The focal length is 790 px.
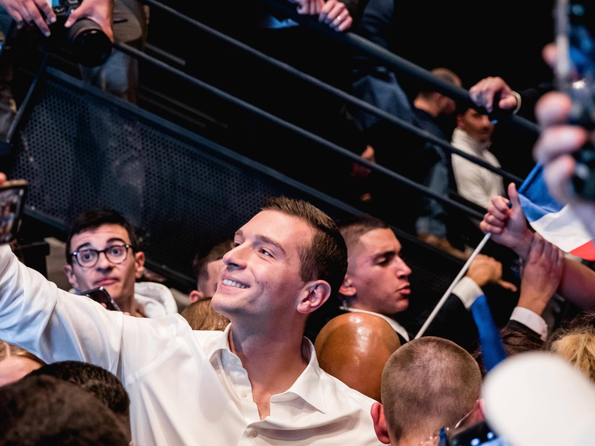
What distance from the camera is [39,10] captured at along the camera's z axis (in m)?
3.05

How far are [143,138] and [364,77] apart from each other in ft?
5.65

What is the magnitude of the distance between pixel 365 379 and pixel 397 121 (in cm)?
133

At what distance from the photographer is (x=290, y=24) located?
4015 millimetres

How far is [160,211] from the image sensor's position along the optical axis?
12.2 feet

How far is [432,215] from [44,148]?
7.24 ft

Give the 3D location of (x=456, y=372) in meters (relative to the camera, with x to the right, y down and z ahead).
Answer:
(0.44, 0.41, 2.23)

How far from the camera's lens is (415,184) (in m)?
3.84

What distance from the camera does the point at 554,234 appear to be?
2898 millimetres

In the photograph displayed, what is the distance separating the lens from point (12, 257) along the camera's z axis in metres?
2.15

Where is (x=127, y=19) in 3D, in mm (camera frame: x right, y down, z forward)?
(-789, -944, 3628)

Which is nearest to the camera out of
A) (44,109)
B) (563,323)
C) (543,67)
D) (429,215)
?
(563,323)

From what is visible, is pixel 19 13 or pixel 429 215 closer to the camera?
pixel 19 13

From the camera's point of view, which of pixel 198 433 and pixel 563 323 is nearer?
pixel 198 433

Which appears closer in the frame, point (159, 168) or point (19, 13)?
point (19, 13)

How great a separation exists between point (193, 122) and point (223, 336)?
2730mm

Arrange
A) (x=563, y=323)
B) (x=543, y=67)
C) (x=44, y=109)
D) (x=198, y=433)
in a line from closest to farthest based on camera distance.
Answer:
(x=198, y=433), (x=563, y=323), (x=44, y=109), (x=543, y=67)

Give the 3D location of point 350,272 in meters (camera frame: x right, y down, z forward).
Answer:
(0.23, 0.22, 3.53)

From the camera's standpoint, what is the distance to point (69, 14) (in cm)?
315

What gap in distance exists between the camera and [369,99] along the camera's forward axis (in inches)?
188

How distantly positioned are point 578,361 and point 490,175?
2971mm

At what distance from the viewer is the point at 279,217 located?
272cm

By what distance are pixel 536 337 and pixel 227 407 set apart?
126cm
